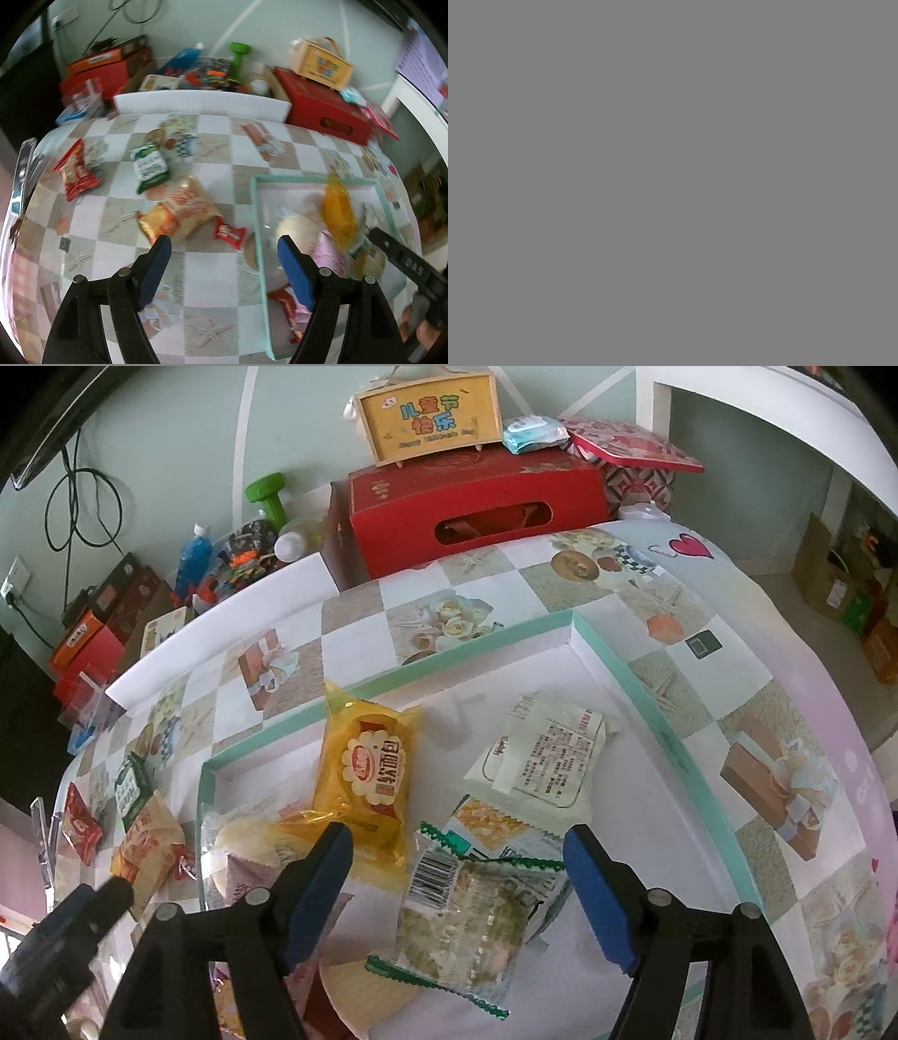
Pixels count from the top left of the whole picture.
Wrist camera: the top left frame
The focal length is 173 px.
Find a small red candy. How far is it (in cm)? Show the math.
Location: (228, 233)
Edges: (215, 228), (244, 240)
Span in pixels = √((244 - 215)² + (240 - 228)²) = 31 px
Physical span ≈ 3.7 cm
Distance from the camera = focal length × physical span / span in pixels = 173 × 3.7 / 31 = 20.6 cm
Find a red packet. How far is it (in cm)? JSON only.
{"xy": [75, 170], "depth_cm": 17.9}
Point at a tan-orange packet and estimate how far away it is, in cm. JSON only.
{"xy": [182, 213], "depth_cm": 17.4}
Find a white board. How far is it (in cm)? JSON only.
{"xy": [201, 105], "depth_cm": 33.6}
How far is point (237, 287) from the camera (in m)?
0.178
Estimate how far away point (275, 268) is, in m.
0.189
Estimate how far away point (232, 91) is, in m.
0.436
